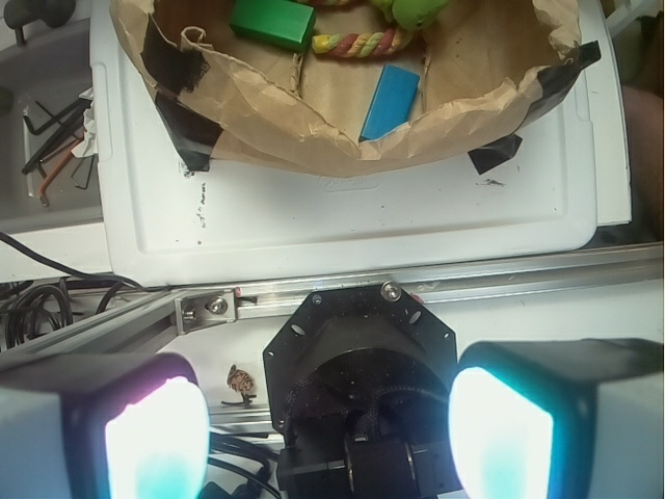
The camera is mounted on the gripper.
Now determine: the surface at x=176, y=260 or the surface at x=70, y=255, which is farther from the camera? surface at x=70, y=255
Estimate the camera's range to the surface at x=555, y=229. Report lengths in cm. Number only. 27.5
the camera and the surface at x=117, y=258 less than 20cm apart? Return a boolean. false
